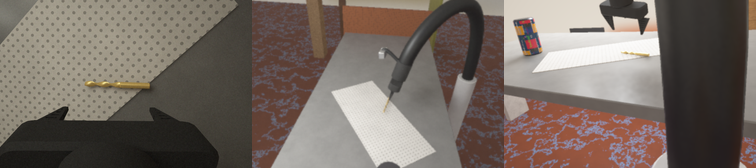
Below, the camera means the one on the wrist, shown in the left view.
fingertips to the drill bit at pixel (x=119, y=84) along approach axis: 6 cm
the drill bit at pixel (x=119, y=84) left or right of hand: right
